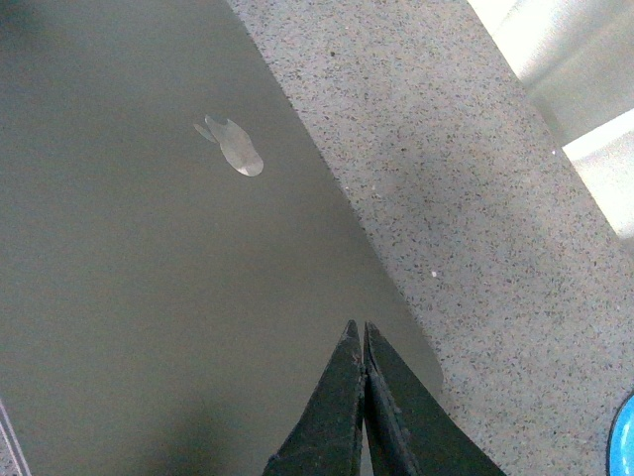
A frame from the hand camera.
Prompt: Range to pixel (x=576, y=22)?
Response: I'd say 31.0 cm.

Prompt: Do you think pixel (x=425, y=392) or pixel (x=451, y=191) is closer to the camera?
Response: Going with pixel (x=425, y=392).

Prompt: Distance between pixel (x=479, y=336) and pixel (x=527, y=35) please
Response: Around 25.9 cm, point to point.

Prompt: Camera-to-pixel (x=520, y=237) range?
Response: Close to 30.1 cm.

